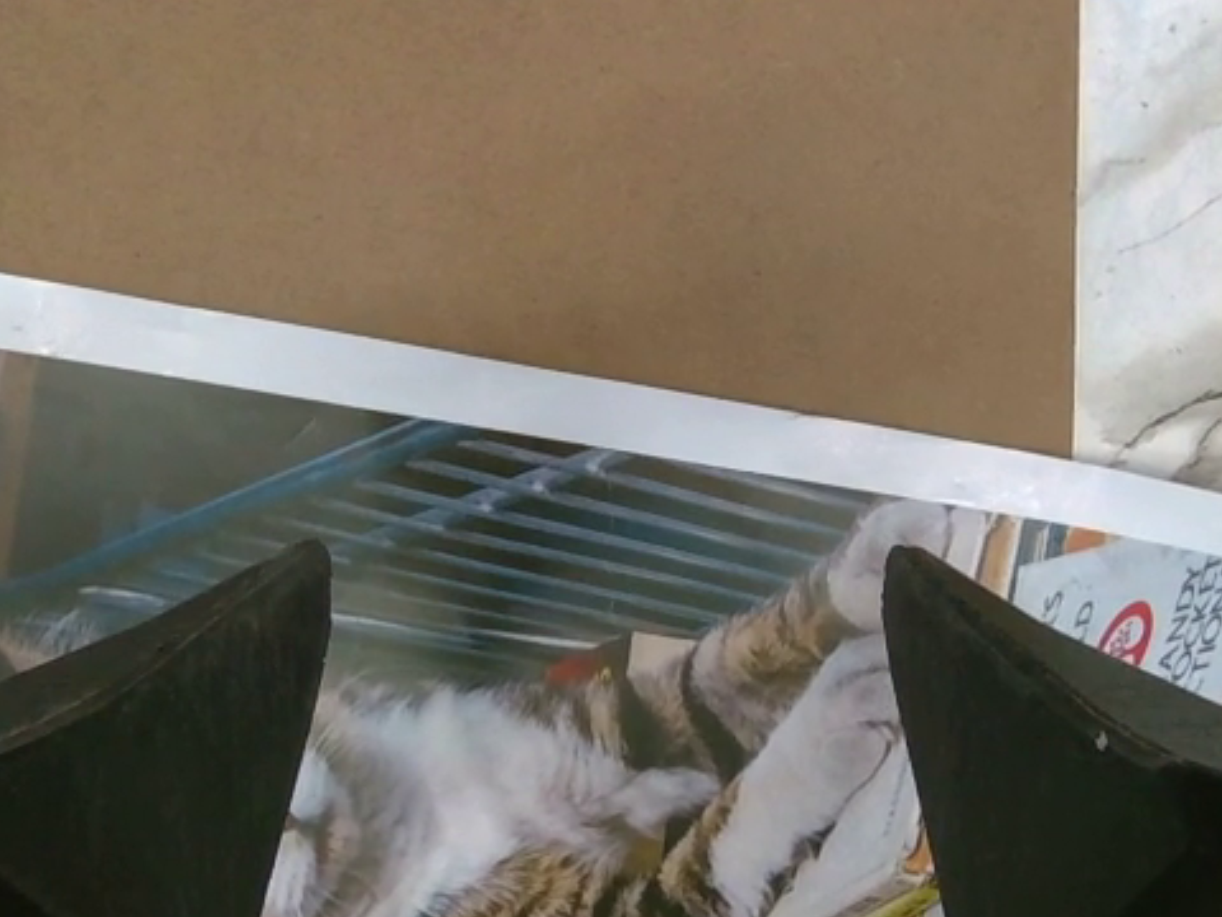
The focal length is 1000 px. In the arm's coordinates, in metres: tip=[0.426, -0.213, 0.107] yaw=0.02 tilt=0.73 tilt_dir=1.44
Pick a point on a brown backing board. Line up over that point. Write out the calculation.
Brown backing board: pixel (724, 138)
Spot straight below the gripper: (570, 468)
Offset right in the image ≈ 0.035 m
Offset up in the image ≈ 0.074 m
Image right, in the arm's axes = (cos(yaw), sin(yaw)) = (cos(0.02), sin(0.02)) = (1.000, 0.020)
Image up, in the arm's axes = (-sin(yaw), cos(yaw)) = (-0.020, 1.000)
Move = offset right × image right + offset up × image up = 0.035 × (1.000, 0.020) + 0.074 × (-0.020, 1.000) = (0.034, 0.075) m
Target = tip + move = (0.426, -0.213) + (0.034, 0.075) = (0.460, -0.138) m
Length of the move = √(0.034² + 0.075²) = 0.082 m
Lined up to begin with (within 0.02 m)? 0.082 ≥ 0.02, so no
